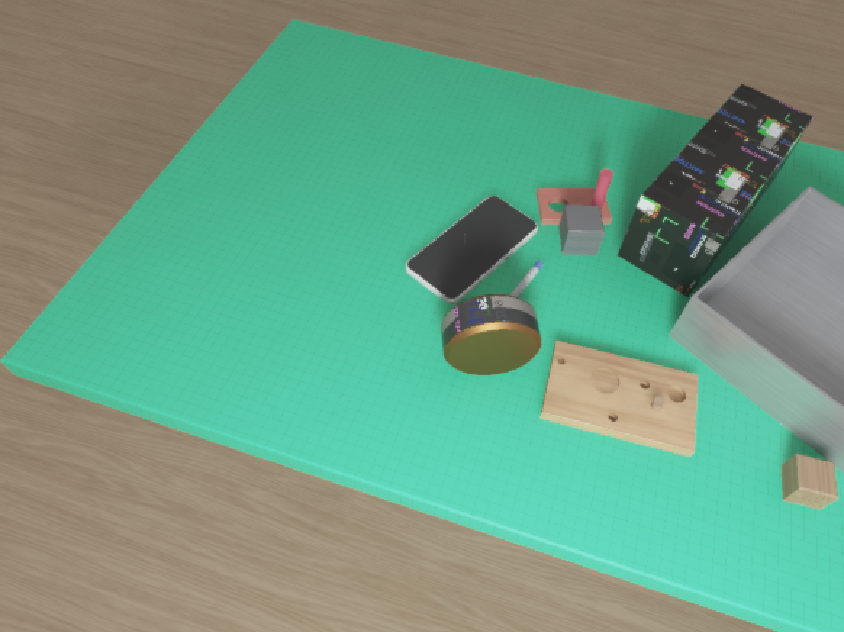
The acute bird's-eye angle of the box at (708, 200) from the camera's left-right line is 50 degrees.
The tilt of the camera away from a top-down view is 34 degrees.
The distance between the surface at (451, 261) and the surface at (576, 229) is 129 mm.
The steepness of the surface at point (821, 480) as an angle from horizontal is 0 degrees.
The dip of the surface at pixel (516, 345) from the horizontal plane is 90 degrees.
